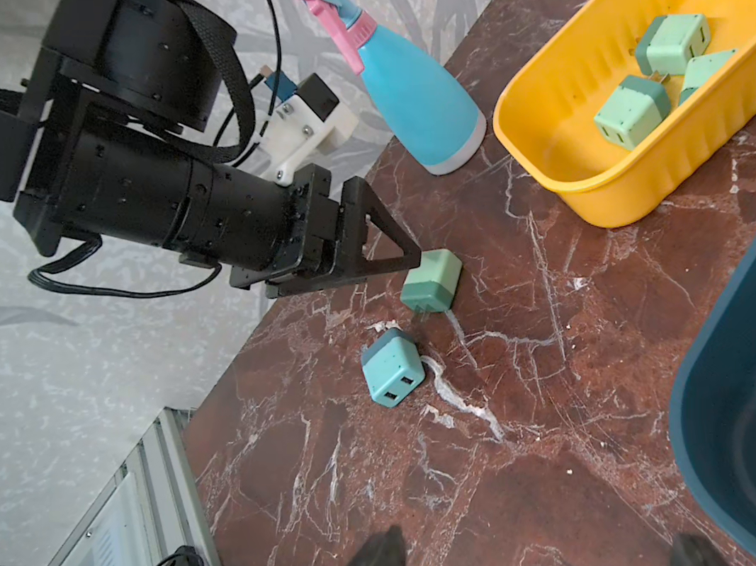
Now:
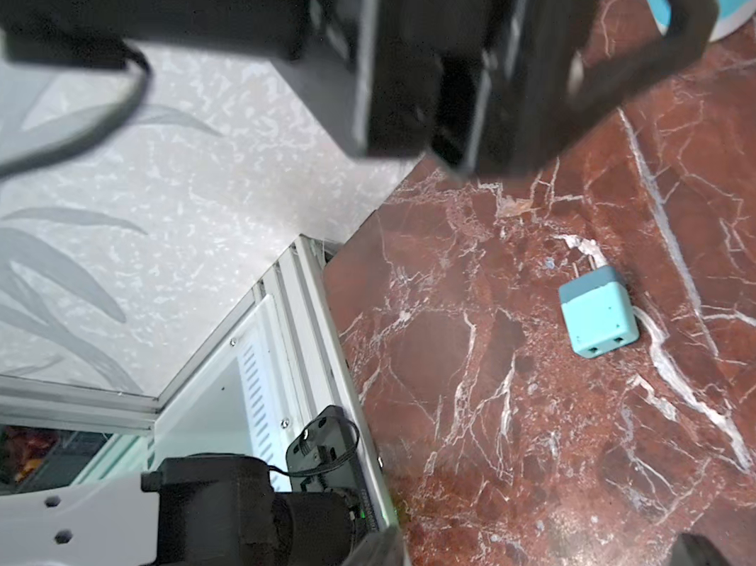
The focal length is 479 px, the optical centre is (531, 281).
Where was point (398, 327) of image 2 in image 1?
[247, 450]
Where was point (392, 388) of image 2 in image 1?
[240, 507]
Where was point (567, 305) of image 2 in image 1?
[366, 368]
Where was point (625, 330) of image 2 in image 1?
[408, 371]
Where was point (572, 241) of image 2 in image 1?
[379, 326]
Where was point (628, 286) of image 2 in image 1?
[416, 343]
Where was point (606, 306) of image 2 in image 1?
[391, 356]
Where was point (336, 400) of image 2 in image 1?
[188, 542]
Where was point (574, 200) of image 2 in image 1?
[380, 297]
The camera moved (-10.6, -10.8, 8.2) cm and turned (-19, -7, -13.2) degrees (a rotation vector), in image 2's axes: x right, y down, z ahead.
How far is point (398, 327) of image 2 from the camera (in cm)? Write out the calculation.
In image 1: (247, 450)
Lens distortion: small, but non-square pixels can throw off triangulation
Depth ≈ 42.9 cm
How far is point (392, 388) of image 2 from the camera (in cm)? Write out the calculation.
In image 1: (240, 507)
Lens distortion: small, but non-square pixels can throw off triangulation
Depth ≈ 41.0 cm
